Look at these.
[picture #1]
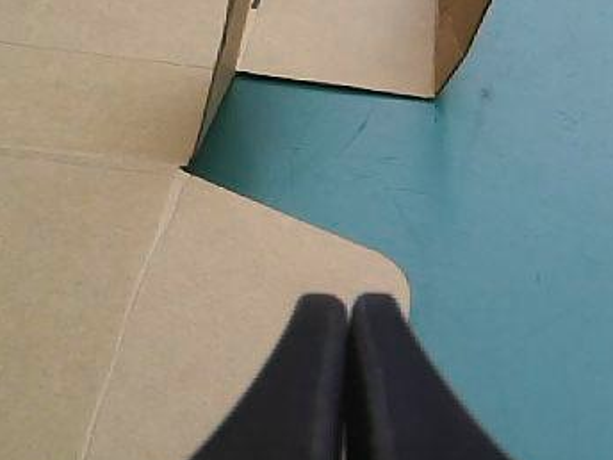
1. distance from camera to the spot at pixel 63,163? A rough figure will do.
About 39 cm
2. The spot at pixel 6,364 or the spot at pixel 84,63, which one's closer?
The spot at pixel 6,364
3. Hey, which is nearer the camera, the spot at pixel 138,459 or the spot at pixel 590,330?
The spot at pixel 138,459
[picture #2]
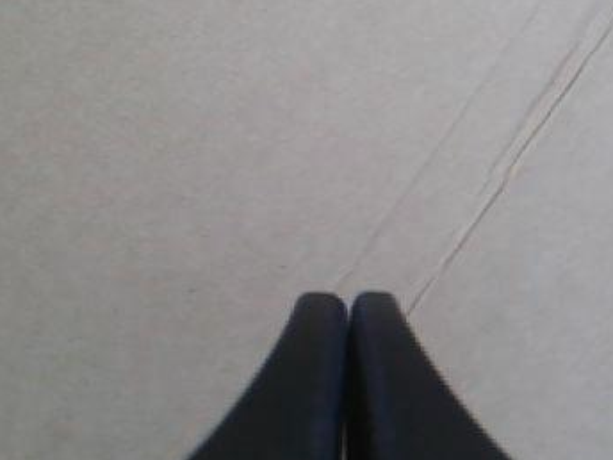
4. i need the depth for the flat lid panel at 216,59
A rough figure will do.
About 26 cm
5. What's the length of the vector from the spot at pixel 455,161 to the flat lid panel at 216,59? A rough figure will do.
About 8 cm
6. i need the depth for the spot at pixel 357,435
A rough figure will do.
About 10 cm
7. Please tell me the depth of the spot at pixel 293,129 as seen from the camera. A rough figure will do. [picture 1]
About 41 cm
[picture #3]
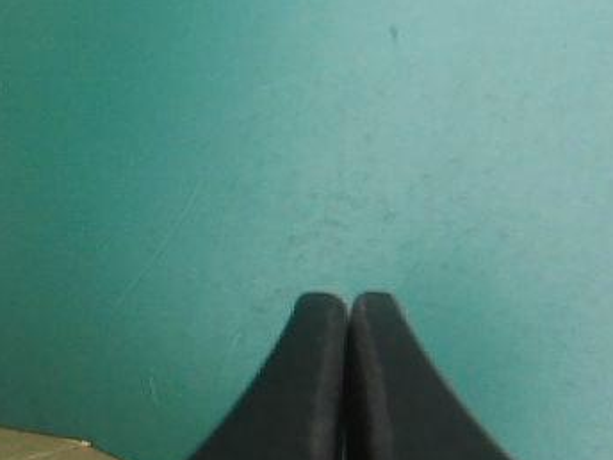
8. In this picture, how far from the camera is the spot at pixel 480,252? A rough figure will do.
About 31 cm
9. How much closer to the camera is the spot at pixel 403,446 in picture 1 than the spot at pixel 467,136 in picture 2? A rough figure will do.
18 cm
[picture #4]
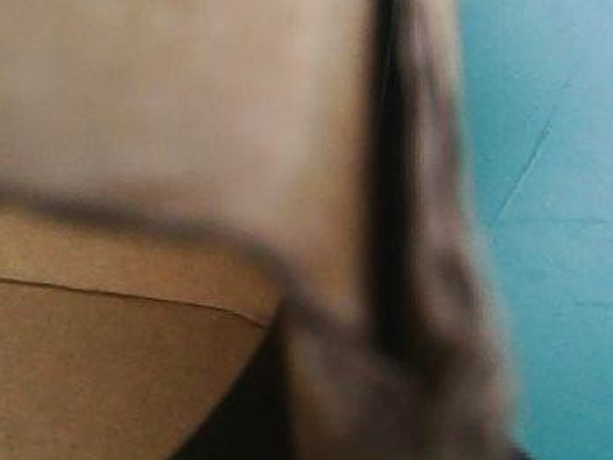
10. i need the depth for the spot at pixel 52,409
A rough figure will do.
About 21 cm
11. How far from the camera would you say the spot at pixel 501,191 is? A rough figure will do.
About 22 cm
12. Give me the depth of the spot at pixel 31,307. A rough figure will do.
About 21 cm
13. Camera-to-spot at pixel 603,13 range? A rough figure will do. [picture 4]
About 20 cm
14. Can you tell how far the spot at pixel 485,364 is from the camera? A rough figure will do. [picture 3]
About 31 cm
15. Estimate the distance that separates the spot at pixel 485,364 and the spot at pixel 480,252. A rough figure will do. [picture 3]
About 4 cm
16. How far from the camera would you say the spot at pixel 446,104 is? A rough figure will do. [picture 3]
About 32 cm
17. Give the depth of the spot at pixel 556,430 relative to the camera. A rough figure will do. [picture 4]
About 23 cm
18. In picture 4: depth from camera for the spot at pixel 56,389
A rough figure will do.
About 21 cm
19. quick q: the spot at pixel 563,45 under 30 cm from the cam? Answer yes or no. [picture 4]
Yes
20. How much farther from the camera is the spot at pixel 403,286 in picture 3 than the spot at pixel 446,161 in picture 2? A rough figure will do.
5 cm
